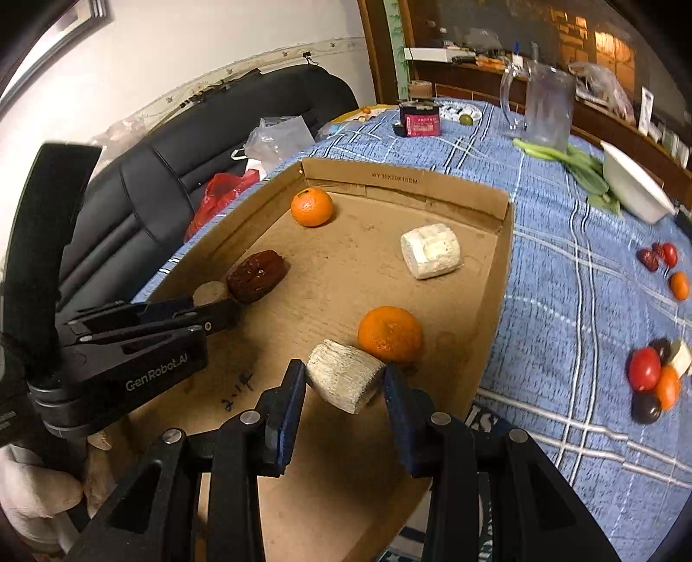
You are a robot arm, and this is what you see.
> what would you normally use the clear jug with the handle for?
it's for holding and pouring drinks like water or juice.
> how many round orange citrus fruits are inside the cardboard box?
two
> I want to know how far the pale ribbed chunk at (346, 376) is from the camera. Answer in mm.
108
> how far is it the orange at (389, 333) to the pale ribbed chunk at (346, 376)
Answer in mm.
32
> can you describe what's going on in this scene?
a black gripper is reaching into a shallow cardboard box that holds citrus fruit, pale ribbed chunks and a dark wrinkled date-like fruit. the box sits on a table with a blue patterned cloth, with more small fruits, some greens, a white bowl and a clear jug around it. there's a black padded seat on the left and a cluttered wooden ledge in the back.
